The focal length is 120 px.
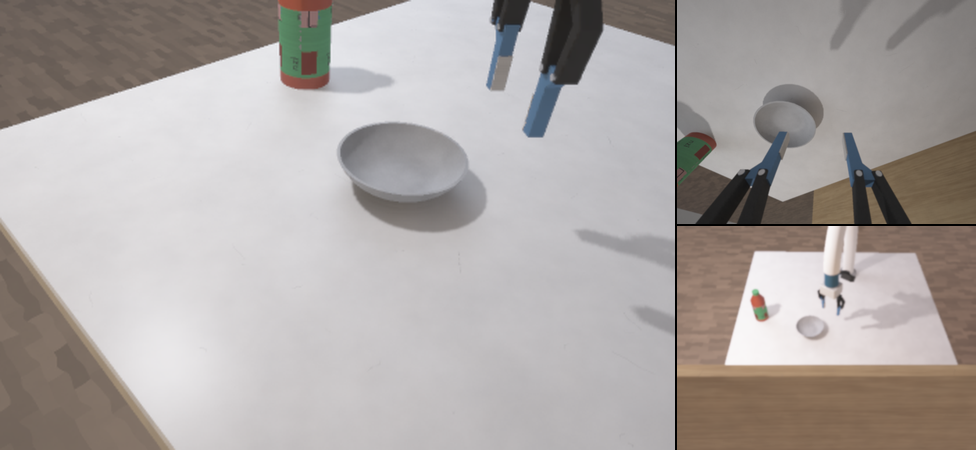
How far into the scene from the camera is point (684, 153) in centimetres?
23.0

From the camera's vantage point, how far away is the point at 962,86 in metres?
0.22

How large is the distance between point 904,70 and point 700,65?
13.62 inches

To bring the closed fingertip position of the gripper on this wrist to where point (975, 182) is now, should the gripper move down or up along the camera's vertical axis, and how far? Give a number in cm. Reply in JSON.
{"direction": "down", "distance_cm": 19.7}

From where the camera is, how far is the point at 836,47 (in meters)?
0.18

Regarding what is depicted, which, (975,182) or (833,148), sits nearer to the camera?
(833,148)

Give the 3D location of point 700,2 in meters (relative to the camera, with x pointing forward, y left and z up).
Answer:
(0.150, 0.163, 0.142)

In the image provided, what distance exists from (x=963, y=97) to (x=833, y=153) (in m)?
0.31

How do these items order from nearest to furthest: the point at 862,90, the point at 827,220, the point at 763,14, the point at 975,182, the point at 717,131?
the point at 763,14
the point at 862,90
the point at 717,131
the point at 975,182
the point at 827,220

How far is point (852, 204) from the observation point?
20.55 inches

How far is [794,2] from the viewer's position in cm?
15.2

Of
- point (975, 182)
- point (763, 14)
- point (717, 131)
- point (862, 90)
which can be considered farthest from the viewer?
point (975, 182)

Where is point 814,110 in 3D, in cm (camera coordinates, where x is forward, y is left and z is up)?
(24.4, 2.6, 0.3)

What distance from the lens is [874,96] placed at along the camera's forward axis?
0.23 metres

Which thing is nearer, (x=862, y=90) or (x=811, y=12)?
(x=811, y=12)

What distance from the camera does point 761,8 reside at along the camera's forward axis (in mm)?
154

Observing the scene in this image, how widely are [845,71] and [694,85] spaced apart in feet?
0.89

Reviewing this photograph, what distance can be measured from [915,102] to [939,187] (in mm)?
390

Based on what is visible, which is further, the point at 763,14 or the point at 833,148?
the point at 833,148

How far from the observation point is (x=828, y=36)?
173 millimetres

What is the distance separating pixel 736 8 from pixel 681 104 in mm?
219

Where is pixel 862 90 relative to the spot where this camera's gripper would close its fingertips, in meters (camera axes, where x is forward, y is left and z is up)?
(0.089, -0.081, 0.068)

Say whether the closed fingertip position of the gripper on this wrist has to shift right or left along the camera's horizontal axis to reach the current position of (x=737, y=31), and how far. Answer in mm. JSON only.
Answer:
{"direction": "left", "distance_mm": 116}

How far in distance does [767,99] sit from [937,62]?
31.2 centimetres

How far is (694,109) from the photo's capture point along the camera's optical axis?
23.5cm

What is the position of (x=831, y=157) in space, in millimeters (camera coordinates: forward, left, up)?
(331, -15, -130)

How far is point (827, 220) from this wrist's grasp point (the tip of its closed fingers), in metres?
0.62
